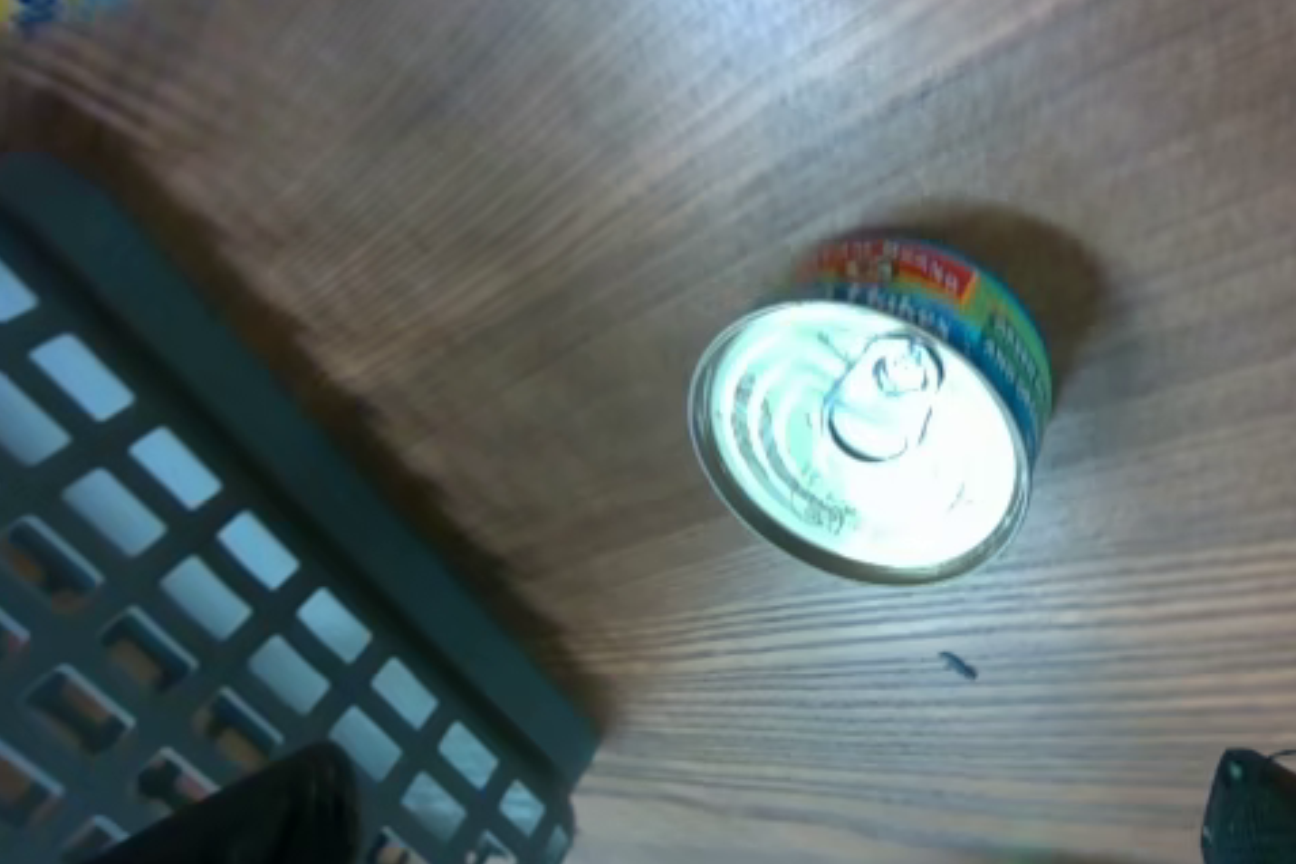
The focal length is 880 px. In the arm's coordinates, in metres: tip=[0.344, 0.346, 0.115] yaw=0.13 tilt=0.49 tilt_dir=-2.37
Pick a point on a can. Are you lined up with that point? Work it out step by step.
Can: pixel (873, 384)
Where the gripper would land: (992, 336)
Gap right in the image ≈ -0.021 m
Gap up in the image ≈ -0.011 m
Image right, in the arm's axes = (cos(yaw), sin(yaw)) = (cos(0.13), sin(0.13)) = (0.992, 0.130)
Image up, in the arm's axes = (-sin(yaw), cos(yaw)) = (-0.130, 0.992)
Move = gap right * image right + gap up * image up = -0.021 * (0.992, 0.130) + (-0.011) * (-0.130, 0.992) = (-0.019, -0.014) m
Goal = tip + move = (0.344, 0.346) + (-0.019, -0.014) = (0.325, 0.332) m
Distance to move = sqrt((-0.019)^2 + (-0.014)^2) = 0.024 m
Lined up (within 0.02 m)? 0.024 >= 0.02, so no
